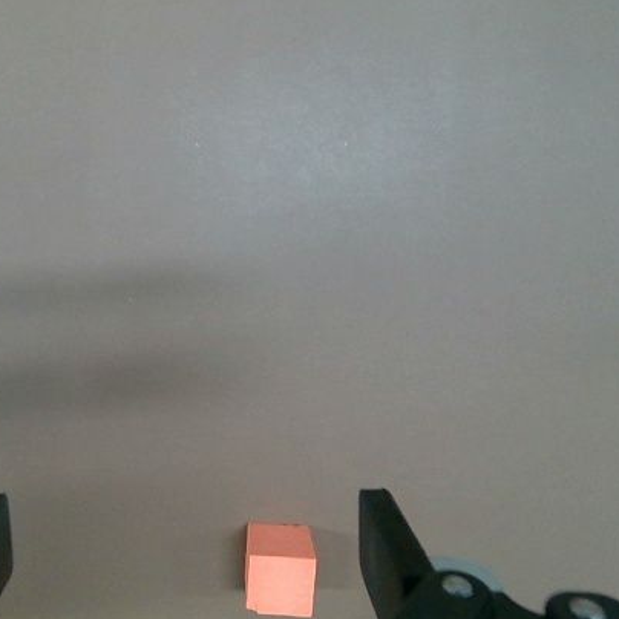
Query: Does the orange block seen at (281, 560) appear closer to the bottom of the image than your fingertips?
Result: Yes
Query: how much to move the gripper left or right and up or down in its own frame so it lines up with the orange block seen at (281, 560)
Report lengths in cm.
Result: Right by 6.5 cm, then down by 23.7 cm
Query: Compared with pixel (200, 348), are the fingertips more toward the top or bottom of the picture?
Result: Bottom
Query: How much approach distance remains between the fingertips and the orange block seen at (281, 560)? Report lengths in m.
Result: 0.353 m
